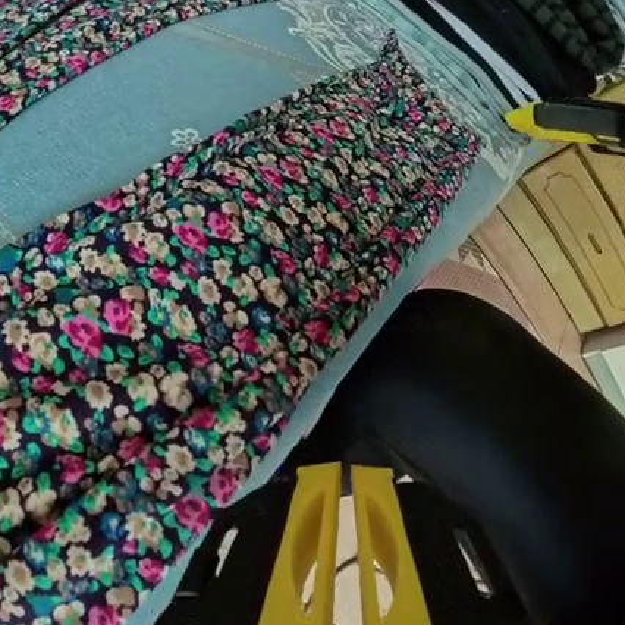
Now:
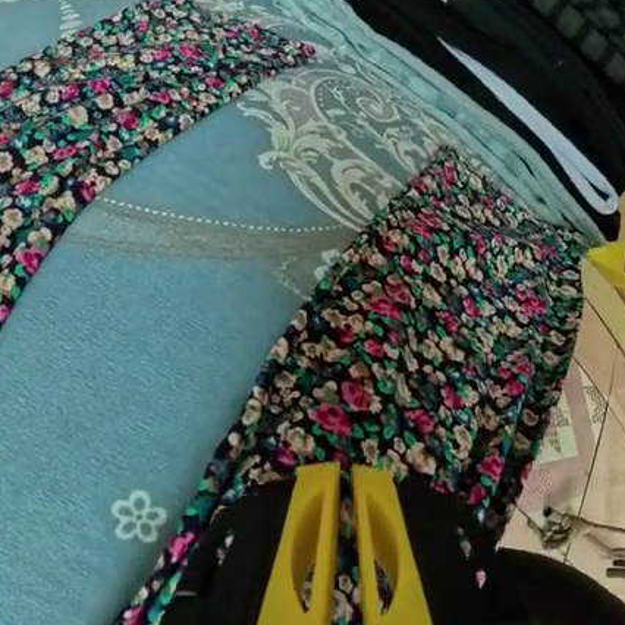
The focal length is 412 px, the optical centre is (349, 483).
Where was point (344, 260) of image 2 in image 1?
[336, 78]
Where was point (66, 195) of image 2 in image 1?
[170, 11]
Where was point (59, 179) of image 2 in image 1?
[166, 4]
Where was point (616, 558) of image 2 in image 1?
hidden
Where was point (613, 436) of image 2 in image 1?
hidden
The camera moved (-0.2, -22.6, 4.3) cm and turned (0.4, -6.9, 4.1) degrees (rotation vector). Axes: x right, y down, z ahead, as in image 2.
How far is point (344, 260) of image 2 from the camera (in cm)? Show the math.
Same point in image 1: (336, 78)
Lens distortion: too large to triangulate
Depth ≈ 22.1 cm
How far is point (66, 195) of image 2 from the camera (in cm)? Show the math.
Same point in image 1: (170, 11)
Lens distortion: too large to triangulate
Depth ≈ 15.7 cm
